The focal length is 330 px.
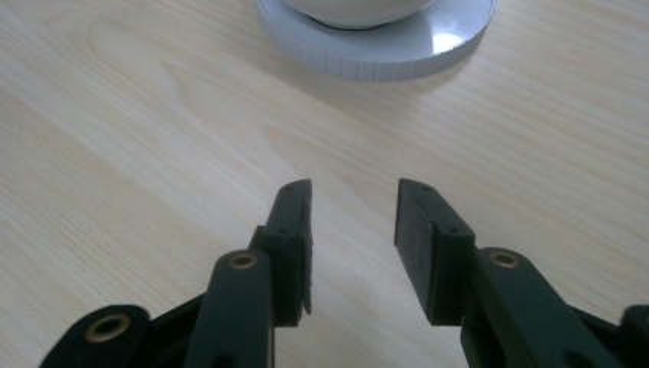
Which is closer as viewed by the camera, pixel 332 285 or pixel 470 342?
pixel 470 342

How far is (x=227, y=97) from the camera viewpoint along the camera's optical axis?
7.93 inches

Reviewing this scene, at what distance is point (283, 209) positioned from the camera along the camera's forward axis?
0.278ft

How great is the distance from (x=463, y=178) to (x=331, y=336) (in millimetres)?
104

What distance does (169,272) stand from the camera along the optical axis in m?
0.155

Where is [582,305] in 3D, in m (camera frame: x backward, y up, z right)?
(-0.149, -0.055, 0.116)

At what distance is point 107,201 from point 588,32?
320 millimetres

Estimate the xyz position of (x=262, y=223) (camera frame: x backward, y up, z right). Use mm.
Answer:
(-166, -19, -31)

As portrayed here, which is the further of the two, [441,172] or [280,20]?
[280,20]

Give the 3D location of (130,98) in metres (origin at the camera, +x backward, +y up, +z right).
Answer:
(-0.201, 0.052, -0.117)

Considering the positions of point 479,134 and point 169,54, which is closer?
point 479,134

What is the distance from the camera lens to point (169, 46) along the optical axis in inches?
8.68

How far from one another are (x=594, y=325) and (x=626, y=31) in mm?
265

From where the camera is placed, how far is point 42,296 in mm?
149

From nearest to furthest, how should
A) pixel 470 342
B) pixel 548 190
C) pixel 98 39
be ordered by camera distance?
pixel 470 342
pixel 548 190
pixel 98 39

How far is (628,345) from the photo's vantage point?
0.188 feet

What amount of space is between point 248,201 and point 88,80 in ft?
0.449

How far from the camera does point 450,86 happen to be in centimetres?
20.5

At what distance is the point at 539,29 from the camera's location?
9.04 inches

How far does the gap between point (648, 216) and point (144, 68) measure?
29.7 centimetres

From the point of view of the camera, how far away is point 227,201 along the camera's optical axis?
0.171 meters

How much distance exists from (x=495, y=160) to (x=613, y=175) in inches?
2.47

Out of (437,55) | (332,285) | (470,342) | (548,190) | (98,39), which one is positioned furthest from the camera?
(98,39)
